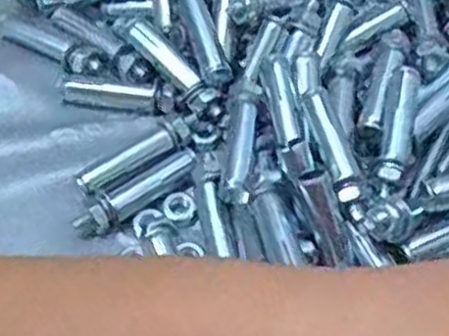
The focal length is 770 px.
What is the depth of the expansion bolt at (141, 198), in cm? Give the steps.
Edges: (76, 231), (196, 157)
Real size ≈ 5.5 cm
Size in the image = √((196 − 76)² + (231 − 157)²) = 141 px
Distance from the camera = focal length × real size ÷ size in the image = 770 × 5.5 ÷ 141 = 30.0 cm
